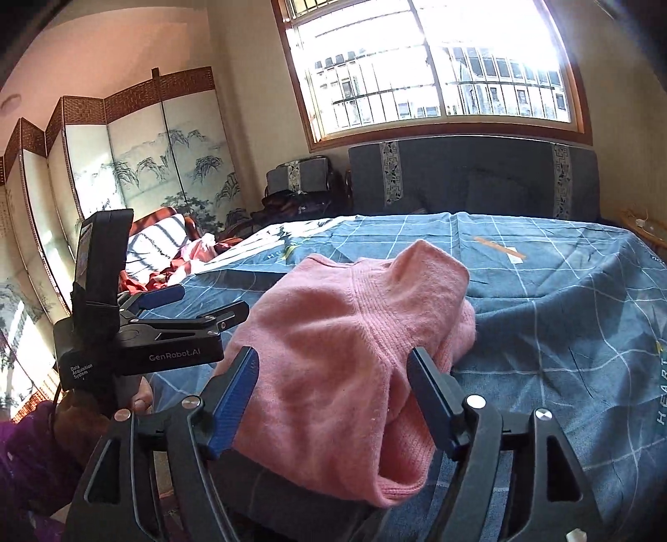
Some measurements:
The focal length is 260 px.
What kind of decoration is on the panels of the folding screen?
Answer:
The panels have a painted landscape with trees or foliage.
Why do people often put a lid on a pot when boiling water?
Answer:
A lid traps heat, so the water boils faster.
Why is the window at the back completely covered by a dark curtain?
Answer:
The window isn't covered by a dark curtain; bright daylight comes through it and bars are visible.
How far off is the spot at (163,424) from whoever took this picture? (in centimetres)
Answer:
About 6 cm
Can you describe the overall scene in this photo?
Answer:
A bedroom-like space is seen from behind dark gripper jaws, with a piece of clothing bunched up above a large cloth-covered surface. Another handheld gripper device is visible on the left, held by a person. A bright window with bars, dark upholstered seating and a folding screen are in the background.
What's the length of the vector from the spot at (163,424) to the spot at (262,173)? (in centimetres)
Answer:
About 238 cm
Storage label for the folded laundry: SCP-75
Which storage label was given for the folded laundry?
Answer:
SCP-75
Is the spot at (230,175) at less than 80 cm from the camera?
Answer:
No
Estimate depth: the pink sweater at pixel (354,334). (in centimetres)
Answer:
About 18 cm
